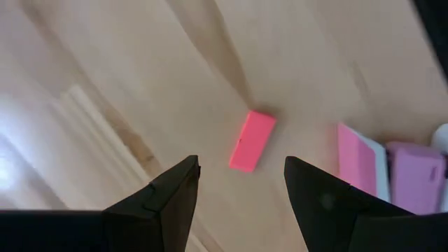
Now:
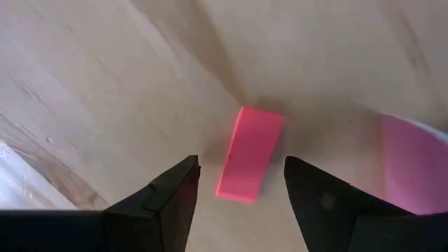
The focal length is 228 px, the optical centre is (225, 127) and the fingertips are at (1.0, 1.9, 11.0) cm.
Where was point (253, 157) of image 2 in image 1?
[255, 142]
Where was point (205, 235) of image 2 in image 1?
[216, 193]
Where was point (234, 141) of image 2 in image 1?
[243, 132]
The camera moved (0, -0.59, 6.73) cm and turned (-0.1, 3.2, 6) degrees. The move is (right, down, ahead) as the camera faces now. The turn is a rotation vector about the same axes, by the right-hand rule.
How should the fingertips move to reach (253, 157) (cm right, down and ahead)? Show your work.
In image 1: (255, 142)
Lens distortion: small
Corrected for the turn = (255, 142) rotated by (0.1, -3.2, -6) degrees = (244, 139)
Disparity in y = 139 - 157 = -18 px
Pixels from centre = 139 - 127 = 12 px
Depth = (focal length × move down - pixels from centre × move ahead) / disparity = (228 × (-0.59) - 12 × 6.73) / (-18) = (-134.52 - 80.76) / (-18) = -215.28 / (-18) = 12.0 cm
Right of the camera = (x - centre x) × depth / focal length = (253 - 225) × 12.0 / 228 = 1.5 cm
Down from the camera = (y - centre y) × depth / focal length = (157 - 127) × 12.0 / 228 = 1.6 cm
Offset = (right, down, depth) - fingertips = (1.5, 1.6, 12.0) - (1.0, 1.9, 11.0) = (0.5, -0.3, 1.0) cm
If I closed now, would that point be between the fingertips? maybe
